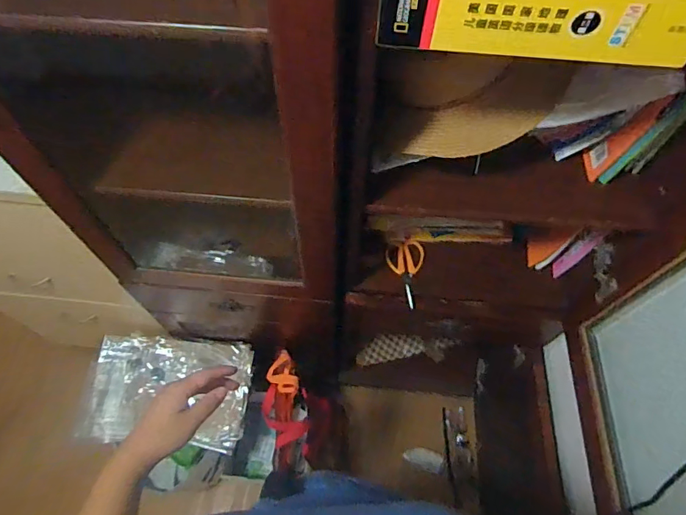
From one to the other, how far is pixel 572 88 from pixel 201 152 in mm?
761

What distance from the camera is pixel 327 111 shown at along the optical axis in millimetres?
479

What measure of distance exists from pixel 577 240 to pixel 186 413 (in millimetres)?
743

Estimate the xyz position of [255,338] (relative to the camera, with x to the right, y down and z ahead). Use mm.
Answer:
(-244, 227, 1248)

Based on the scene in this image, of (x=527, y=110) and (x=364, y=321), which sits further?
(x=364, y=321)

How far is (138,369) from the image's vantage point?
1.24m

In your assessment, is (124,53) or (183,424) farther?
(124,53)

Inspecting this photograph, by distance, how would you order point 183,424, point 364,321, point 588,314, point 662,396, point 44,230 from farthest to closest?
1. point 364,321
2. point 44,230
3. point 588,314
4. point 662,396
5. point 183,424

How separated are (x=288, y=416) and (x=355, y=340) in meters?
0.36

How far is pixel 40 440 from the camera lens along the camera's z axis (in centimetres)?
175.2

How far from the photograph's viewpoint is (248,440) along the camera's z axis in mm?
1432

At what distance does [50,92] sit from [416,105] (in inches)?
20.86

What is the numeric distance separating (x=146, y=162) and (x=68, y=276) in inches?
19.65

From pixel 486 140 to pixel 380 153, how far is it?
0.14m

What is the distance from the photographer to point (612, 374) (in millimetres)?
794

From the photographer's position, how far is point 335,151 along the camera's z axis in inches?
20.96

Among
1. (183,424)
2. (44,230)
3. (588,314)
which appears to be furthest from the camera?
(44,230)

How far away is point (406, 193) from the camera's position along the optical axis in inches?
28.43

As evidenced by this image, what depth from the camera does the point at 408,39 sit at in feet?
1.34

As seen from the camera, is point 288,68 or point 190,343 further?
point 190,343

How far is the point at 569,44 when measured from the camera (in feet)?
1.31

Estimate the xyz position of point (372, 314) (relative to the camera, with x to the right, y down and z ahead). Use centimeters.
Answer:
(9.3, 18.6, 148.2)

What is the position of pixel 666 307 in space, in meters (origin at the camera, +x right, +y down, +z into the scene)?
(0.504, 0.078, 0.732)
